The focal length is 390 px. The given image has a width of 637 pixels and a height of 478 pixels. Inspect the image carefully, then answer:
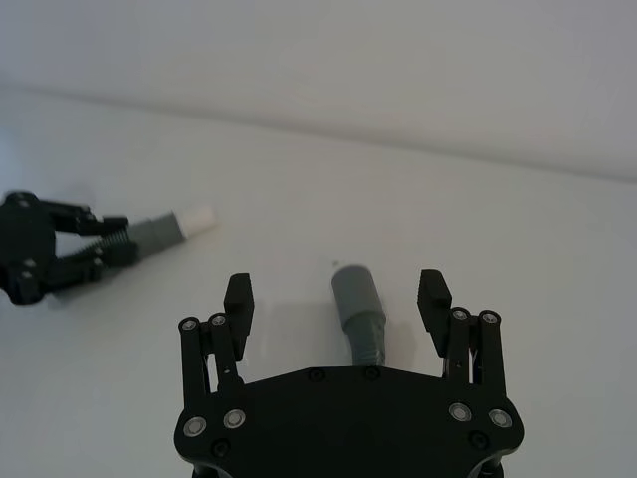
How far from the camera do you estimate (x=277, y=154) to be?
0.36 meters

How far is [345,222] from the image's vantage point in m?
0.30

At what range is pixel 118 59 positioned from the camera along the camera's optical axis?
1.495 ft

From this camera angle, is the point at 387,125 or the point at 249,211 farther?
the point at 387,125

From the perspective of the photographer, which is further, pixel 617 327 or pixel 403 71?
pixel 403 71

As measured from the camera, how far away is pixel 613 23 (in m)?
0.27

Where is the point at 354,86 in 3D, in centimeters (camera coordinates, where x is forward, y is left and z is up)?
(37.4, -3.3, 14.6)

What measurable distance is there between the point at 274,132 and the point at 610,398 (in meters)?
0.33

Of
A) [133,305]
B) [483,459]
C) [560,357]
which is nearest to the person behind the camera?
[483,459]

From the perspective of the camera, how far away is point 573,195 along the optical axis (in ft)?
0.99

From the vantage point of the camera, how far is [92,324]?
0.25 metres

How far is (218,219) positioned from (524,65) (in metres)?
0.27

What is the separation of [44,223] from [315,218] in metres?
0.18

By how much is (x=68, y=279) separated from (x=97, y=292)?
0.076 ft

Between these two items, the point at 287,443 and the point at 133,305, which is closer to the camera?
the point at 287,443

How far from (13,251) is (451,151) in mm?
339

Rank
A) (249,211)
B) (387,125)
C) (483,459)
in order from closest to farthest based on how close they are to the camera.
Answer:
(483,459)
(249,211)
(387,125)

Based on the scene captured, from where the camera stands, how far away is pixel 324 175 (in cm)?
33.6

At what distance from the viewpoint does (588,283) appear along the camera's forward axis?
0.812 ft

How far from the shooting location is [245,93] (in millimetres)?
424

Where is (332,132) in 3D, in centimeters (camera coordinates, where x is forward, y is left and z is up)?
(39.7, -1.3, 10.8)

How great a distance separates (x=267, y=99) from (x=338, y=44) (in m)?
0.10

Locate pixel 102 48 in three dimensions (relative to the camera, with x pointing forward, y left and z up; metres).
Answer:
(0.455, 0.257, 0.224)
